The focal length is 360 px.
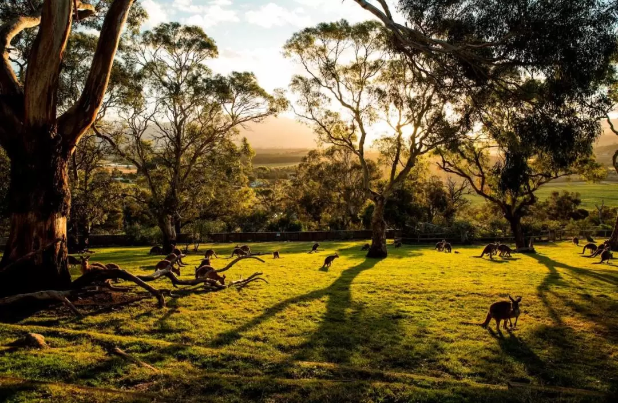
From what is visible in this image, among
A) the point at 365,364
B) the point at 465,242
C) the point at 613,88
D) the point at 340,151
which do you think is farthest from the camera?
the point at 340,151

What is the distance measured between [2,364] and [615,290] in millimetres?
16121

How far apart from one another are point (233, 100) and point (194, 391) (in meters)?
24.0

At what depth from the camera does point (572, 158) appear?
1034 cm

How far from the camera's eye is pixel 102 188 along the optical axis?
25000 mm

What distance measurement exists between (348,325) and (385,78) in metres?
17.7

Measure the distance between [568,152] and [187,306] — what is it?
11.0 meters

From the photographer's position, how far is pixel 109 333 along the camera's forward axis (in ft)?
23.3

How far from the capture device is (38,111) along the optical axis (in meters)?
8.41

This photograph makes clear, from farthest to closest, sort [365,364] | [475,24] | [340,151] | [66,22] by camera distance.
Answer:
[340,151], [475,24], [66,22], [365,364]

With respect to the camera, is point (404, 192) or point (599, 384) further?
point (404, 192)

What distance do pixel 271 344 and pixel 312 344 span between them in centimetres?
79

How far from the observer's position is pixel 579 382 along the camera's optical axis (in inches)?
224

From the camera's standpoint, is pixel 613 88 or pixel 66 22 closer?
pixel 66 22

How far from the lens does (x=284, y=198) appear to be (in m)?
52.0

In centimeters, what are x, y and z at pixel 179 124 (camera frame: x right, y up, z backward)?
(-894, 535, -2519)

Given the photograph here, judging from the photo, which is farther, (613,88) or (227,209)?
(227,209)

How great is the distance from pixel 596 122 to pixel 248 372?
1037 cm

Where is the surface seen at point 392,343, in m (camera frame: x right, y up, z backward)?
(1.68, -2.86, -7.33)

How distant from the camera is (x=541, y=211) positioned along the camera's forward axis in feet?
168

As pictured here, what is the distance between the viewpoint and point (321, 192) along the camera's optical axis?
162ft

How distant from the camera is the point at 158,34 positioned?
23.9m

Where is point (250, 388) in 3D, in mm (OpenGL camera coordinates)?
(-787, -2543, -4926)
